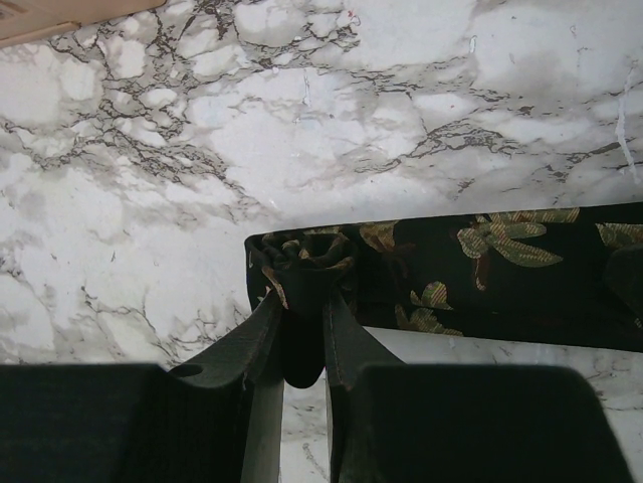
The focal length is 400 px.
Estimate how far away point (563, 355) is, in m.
0.155
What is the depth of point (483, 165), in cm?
16.0
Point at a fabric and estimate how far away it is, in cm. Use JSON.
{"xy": [514, 276], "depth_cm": 14.4}
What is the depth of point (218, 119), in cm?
20.6
